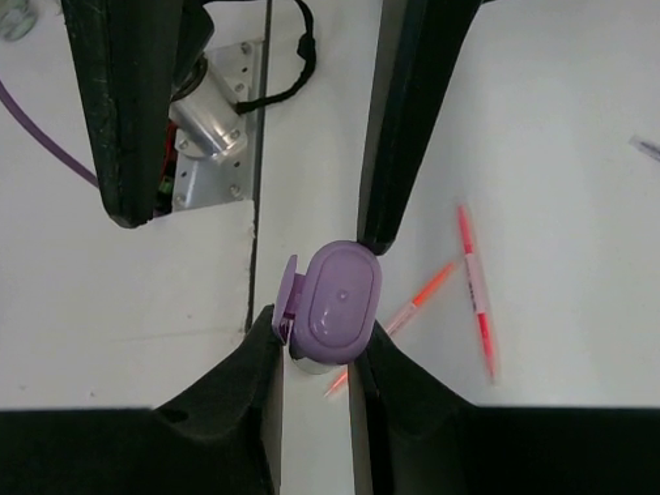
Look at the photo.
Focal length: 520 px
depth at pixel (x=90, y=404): 458 mm.
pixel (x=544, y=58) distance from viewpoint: 455 mm.
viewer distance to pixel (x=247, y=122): 525 mm.
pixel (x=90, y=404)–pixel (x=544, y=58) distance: 510 mm.
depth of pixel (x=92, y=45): 78 mm.
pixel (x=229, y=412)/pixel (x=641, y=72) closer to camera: Pixel (x=229, y=412).
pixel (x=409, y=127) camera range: 85 mm.
